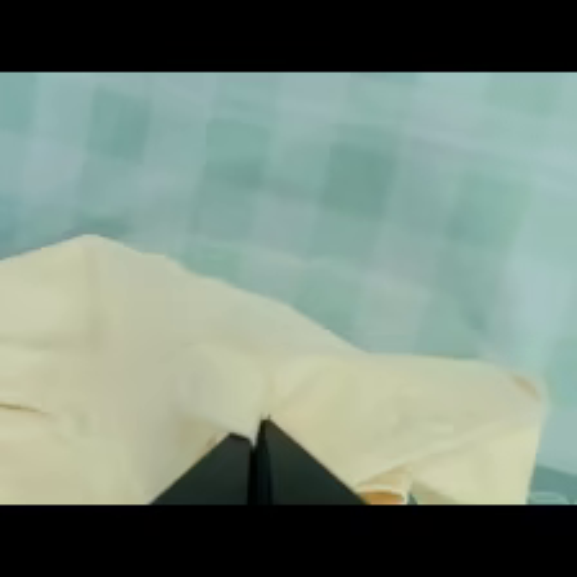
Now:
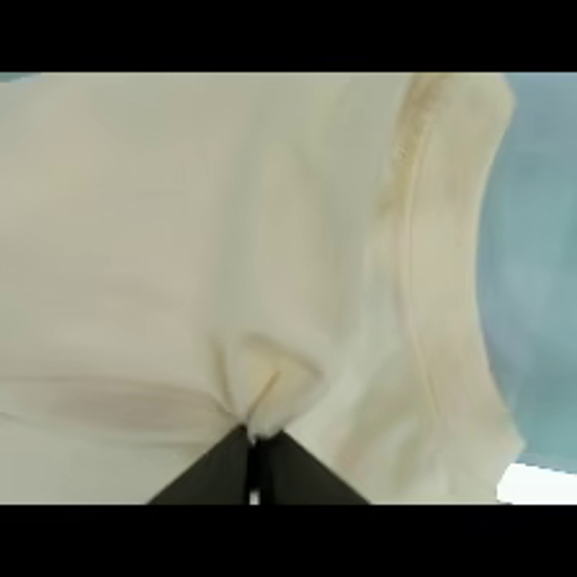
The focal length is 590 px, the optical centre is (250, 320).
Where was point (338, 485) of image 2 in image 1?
on the gripper
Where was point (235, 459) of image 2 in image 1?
on the gripper
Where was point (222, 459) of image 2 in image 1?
on the gripper
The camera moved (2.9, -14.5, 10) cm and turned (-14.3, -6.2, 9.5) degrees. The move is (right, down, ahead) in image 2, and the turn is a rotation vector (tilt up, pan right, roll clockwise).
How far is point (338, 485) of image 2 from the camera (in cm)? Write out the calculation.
Match in image 1: it moves with the camera, so can't triangulate
Depth ≈ 14.1 cm
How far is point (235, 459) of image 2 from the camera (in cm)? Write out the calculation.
Match in image 1: it moves with the camera, so can't triangulate
Depth ≈ 15.8 cm
